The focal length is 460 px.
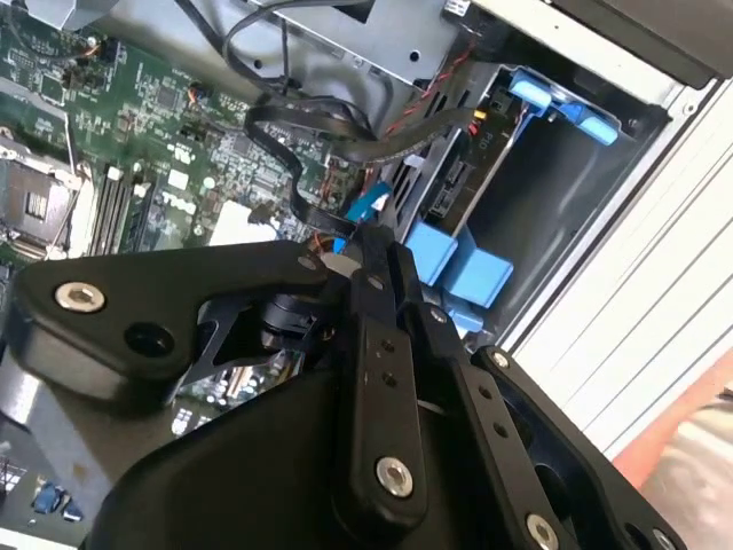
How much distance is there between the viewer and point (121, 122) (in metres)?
0.324

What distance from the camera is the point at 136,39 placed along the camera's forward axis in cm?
31.2

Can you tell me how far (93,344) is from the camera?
0.208ft

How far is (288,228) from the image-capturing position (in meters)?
0.354

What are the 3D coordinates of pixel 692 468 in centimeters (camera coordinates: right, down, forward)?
(44.4, 26.4, 60.8)

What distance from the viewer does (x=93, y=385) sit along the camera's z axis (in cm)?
6.5

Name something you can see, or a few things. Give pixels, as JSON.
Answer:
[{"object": "black flat wire", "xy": [308, 120]}, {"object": "blue disk wire", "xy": [370, 206]}]

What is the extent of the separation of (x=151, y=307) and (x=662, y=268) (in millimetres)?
416

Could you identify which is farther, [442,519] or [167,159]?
[167,159]

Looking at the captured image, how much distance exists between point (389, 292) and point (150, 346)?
2.52 inches

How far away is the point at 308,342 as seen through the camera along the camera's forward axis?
112 mm

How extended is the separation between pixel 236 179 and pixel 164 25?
112mm

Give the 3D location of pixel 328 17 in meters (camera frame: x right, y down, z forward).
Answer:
(-0.018, -0.125, 0.221)

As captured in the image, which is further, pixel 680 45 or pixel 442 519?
pixel 680 45

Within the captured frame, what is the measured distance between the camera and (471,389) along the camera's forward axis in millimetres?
93

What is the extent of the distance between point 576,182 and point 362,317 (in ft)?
0.571

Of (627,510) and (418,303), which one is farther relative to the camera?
(418,303)

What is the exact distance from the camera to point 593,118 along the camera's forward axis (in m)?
0.177
